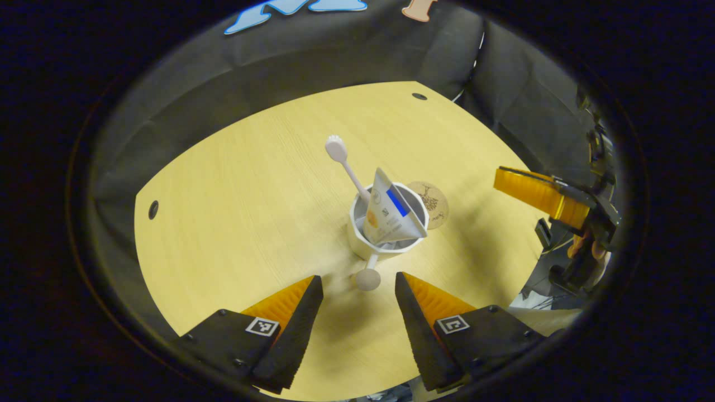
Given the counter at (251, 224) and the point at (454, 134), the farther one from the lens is the point at (454, 134).
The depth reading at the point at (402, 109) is 49.0 cm.
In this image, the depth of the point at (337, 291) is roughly 24.0 cm.
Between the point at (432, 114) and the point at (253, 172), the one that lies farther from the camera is the point at (432, 114).
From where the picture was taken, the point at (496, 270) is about 27.0 cm away.
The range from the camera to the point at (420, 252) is 28.3 cm.
